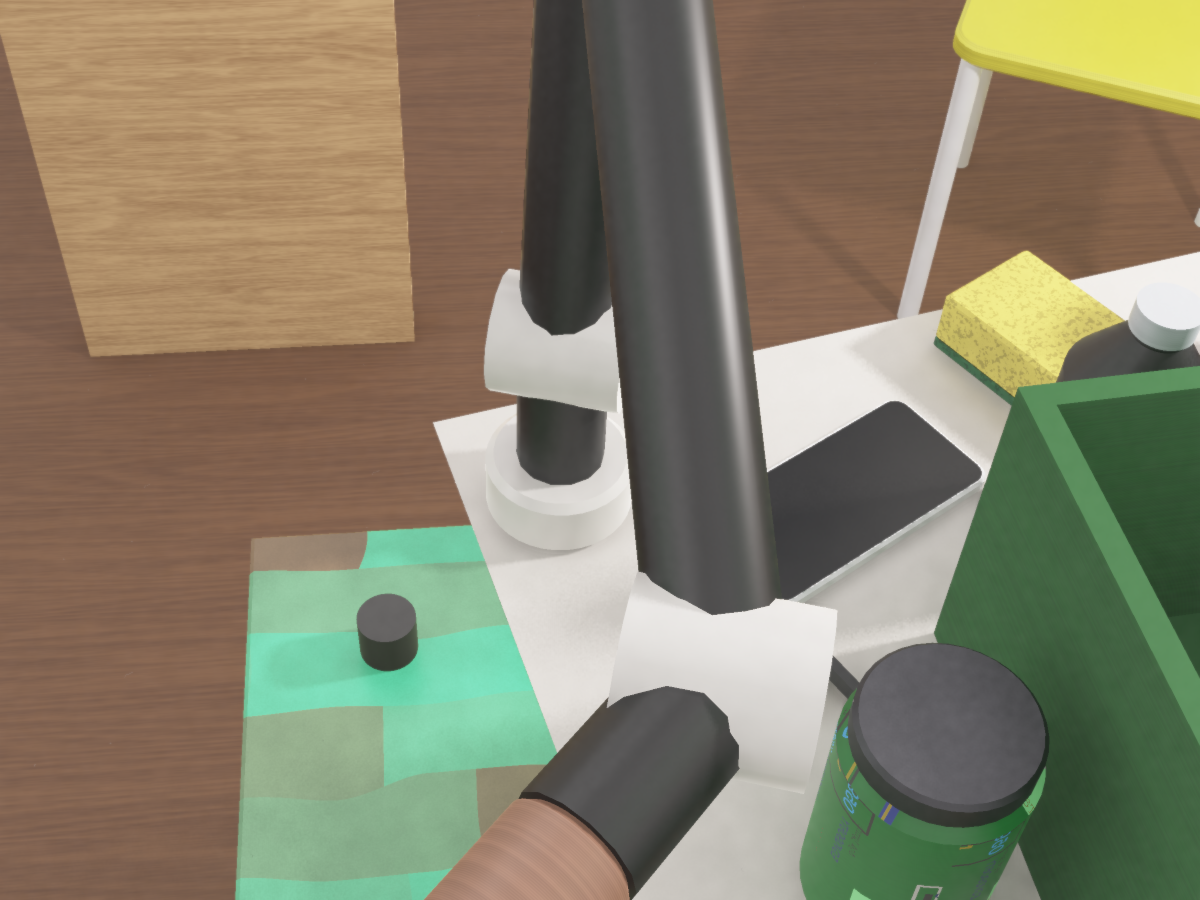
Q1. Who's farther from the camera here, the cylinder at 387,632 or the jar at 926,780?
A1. The cylinder.

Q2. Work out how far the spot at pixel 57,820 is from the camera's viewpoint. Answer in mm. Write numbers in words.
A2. One thousand six hundred seventy-six millimetres.

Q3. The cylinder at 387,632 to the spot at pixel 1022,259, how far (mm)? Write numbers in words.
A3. Four hundred nineteen millimetres.

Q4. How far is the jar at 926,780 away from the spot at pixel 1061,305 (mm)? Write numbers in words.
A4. Three hundred eighty-six millimetres.

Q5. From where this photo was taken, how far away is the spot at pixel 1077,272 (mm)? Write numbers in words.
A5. Two thousand three hundred thirty millimetres.

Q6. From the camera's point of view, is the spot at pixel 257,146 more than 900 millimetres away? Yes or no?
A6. Yes.

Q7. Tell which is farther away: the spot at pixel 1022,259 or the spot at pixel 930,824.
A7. The spot at pixel 1022,259.

